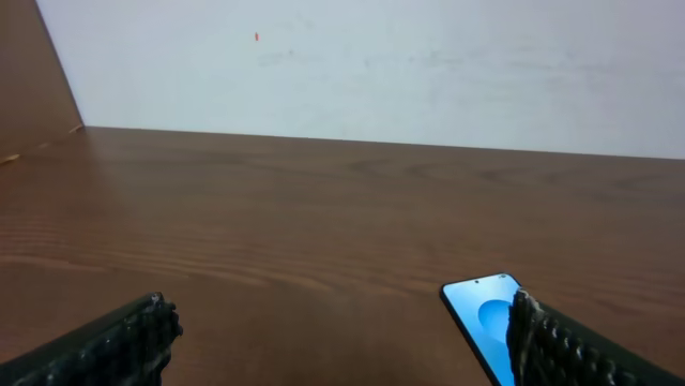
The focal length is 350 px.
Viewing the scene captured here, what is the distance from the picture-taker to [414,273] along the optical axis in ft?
1.11

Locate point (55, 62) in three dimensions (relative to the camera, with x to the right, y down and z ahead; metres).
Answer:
(-0.485, -0.218, 0.575)

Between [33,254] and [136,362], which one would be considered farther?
[33,254]

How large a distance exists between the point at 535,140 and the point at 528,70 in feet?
0.40

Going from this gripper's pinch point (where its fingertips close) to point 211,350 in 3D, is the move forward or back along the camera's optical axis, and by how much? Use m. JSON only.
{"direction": "forward", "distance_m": 0.168}

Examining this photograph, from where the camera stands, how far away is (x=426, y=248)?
372mm

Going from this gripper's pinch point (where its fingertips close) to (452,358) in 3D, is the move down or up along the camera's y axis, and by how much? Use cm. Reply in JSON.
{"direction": "down", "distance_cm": 9.1}

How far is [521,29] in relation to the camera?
502mm

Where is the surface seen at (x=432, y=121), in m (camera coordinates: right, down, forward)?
(0.147, -0.121, 0.585)

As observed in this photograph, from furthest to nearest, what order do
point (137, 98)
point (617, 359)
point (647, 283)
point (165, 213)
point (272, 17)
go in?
point (137, 98) > point (272, 17) > point (165, 213) > point (647, 283) > point (617, 359)

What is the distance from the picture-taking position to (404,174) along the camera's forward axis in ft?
1.68

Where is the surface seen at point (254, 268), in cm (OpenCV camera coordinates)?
(-8.9, 7.3, 33.9)

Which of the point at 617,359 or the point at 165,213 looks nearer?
the point at 617,359

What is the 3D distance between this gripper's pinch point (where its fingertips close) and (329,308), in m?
0.21

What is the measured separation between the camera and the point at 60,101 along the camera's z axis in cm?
59.3

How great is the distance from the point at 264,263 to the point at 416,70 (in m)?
0.38

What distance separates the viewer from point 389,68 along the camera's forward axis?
21.43 inches

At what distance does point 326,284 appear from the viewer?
12.72 inches

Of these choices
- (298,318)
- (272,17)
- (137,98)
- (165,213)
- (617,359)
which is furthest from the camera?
(137,98)

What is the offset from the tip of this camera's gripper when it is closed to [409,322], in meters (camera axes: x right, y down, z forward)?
(0.054, 0.074, 0.195)

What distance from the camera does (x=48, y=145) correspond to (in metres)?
0.57

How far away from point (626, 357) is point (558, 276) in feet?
1.06

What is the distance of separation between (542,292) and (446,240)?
0.10 meters

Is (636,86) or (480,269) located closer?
(480,269)

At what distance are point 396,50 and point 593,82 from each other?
0.31m

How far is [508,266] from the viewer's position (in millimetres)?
351

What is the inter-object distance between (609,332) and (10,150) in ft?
2.58
